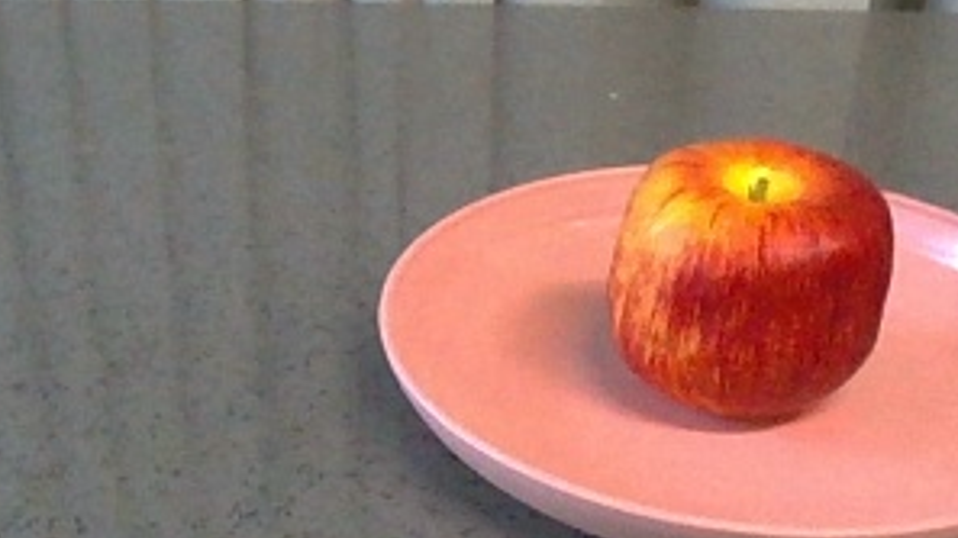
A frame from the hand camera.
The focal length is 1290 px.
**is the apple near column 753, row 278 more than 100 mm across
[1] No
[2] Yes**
[1] No

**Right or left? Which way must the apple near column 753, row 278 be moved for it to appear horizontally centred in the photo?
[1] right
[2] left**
[2] left

